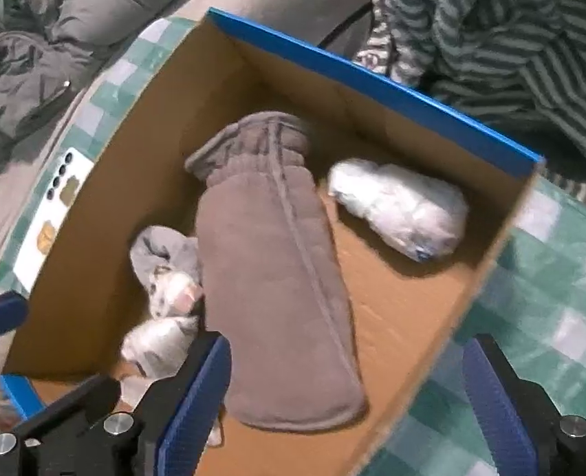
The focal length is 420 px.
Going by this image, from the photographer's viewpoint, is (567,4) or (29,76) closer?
(567,4)

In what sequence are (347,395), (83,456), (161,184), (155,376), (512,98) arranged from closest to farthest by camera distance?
(83,456) < (347,395) < (155,376) < (161,184) < (512,98)

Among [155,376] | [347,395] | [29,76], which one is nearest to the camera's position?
[347,395]

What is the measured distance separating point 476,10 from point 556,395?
36.6 cm

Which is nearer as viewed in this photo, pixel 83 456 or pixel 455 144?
pixel 83 456

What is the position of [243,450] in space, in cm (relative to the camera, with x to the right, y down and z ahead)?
(-4.1, 15.9, 29.0)

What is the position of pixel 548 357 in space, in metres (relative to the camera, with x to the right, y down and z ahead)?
(0.165, 0.080, 0.235)

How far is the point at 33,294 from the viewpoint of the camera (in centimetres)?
25.1

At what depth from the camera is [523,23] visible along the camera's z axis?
0.345 m

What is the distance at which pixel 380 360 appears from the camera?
0.887 ft

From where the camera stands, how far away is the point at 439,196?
0.785ft

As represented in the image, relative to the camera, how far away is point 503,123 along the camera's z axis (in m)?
0.467

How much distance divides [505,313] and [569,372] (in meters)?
0.062

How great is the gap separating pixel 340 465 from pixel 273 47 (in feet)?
0.906

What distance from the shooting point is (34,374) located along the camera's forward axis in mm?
278

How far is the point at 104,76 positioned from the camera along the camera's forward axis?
0.783 m

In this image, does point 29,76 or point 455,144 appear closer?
point 455,144

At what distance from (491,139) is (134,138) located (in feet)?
0.709

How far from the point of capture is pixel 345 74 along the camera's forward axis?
0.211 m

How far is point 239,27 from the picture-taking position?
0.238 m

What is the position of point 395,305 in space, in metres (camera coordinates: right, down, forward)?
(0.067, 0.045, 0.274)

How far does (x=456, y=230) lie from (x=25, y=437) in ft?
0.778

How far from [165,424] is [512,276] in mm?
245
